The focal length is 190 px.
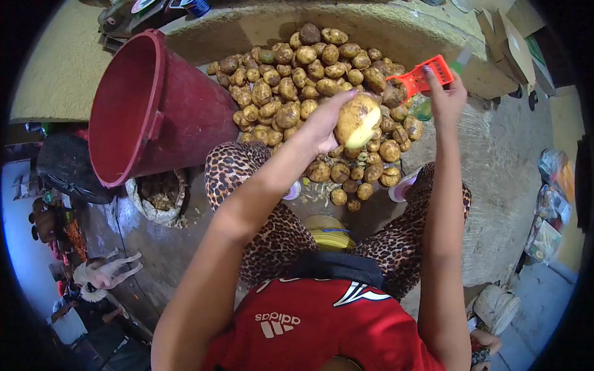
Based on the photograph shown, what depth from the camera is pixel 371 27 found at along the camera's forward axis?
1.402ft

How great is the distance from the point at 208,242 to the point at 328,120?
256mm

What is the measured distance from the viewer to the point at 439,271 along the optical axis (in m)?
0.232

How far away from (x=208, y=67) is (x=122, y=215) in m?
1.142

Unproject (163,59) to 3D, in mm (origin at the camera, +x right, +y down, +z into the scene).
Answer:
(-287, -271, 270)

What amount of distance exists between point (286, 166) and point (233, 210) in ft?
0.348

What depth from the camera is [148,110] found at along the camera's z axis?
0.902 feet

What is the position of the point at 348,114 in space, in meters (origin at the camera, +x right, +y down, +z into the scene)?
(0.078, -0.107, 0.268)

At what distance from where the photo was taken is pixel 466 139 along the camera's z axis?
599 millimetres

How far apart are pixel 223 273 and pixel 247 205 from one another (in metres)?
0.107

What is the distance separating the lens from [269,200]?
30.4cm

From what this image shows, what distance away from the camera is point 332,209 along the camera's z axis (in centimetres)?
78.9

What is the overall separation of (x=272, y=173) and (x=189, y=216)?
79.0 cm

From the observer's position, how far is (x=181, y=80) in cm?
35.7

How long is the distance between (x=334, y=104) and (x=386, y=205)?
633 mm

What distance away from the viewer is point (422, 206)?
345 mm

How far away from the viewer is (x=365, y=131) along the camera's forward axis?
0.270 metres

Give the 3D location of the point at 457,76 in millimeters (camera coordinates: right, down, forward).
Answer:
(249, -167, 180)
